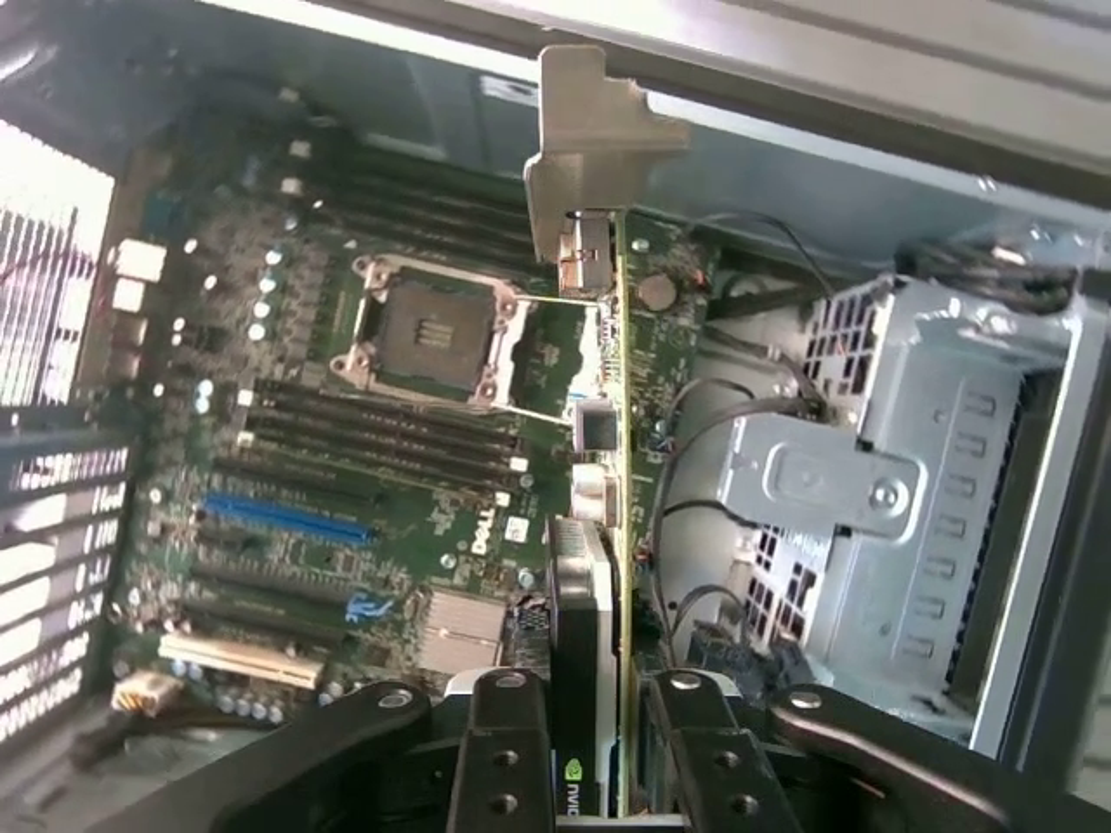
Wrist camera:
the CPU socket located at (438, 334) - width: 87 mm
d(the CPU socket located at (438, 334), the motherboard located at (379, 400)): 48 mm
